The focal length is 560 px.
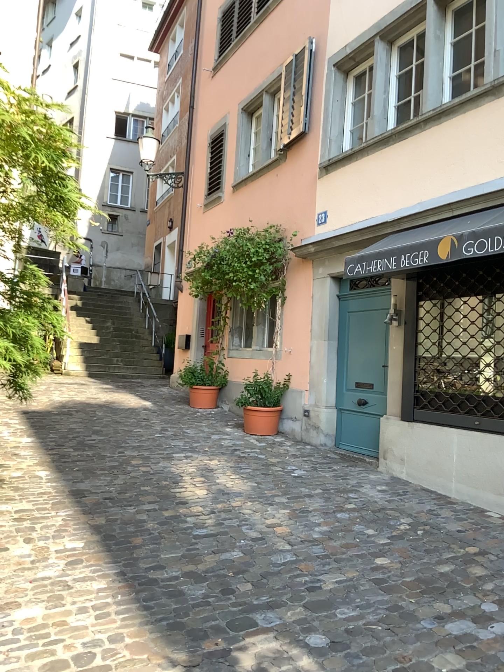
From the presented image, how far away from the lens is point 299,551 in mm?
3412

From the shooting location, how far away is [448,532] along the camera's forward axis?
12.6ft

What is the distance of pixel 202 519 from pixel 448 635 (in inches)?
71.2

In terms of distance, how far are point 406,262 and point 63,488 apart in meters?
3.26

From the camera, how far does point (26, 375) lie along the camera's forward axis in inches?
101

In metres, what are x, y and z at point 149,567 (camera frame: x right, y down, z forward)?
(-0.57, 1.29, 3.10)

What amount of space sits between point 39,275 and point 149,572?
5.72 feet

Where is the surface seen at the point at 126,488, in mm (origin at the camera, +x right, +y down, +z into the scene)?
(-1006, 1221, 4414)

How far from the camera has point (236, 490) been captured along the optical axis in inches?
178

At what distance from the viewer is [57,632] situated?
242cm

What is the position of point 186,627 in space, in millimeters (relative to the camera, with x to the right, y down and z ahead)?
(-302, 1330, 2527)

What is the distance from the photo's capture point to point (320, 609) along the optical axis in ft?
9.00

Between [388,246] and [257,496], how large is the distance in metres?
2.39

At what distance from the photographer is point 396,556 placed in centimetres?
341

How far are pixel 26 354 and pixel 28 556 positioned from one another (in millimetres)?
1327

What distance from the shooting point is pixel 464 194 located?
4758 mm

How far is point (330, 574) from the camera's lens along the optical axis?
3.12 meters
